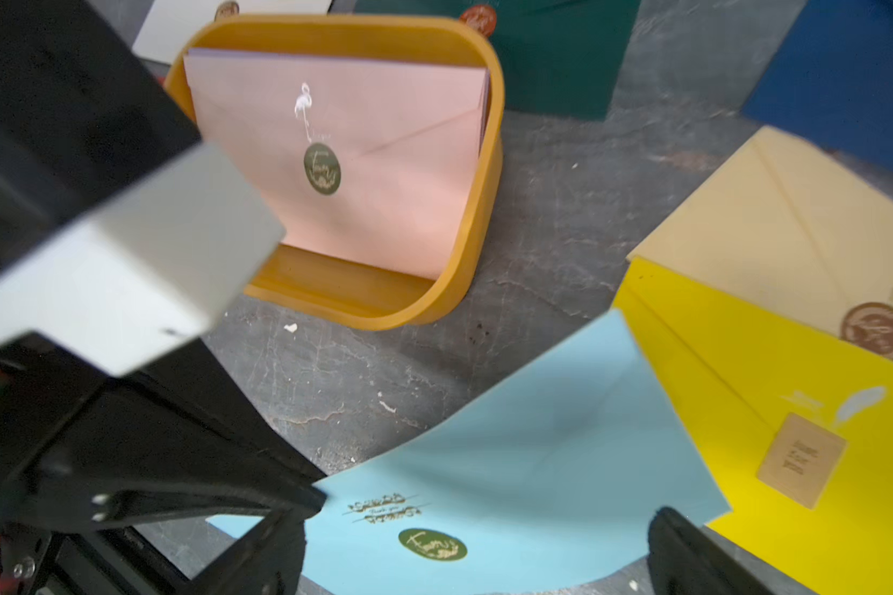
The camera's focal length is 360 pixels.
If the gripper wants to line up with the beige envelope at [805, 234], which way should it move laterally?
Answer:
right
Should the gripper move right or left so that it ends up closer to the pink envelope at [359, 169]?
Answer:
left
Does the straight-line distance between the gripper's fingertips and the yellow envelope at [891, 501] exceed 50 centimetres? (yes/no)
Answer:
no
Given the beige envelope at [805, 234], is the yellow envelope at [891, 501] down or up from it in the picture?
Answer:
down
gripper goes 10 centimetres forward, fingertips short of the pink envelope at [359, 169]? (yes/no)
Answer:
yes
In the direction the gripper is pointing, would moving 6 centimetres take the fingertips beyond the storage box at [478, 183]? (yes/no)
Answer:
no
